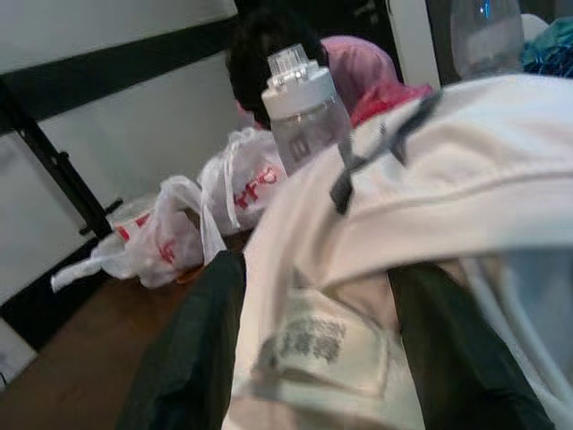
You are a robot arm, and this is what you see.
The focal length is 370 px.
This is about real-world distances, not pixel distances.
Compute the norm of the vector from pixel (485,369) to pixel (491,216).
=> 3.3 centimetres
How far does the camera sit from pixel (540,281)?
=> 8.2 centimetres
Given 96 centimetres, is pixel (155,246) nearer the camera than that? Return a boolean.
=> true
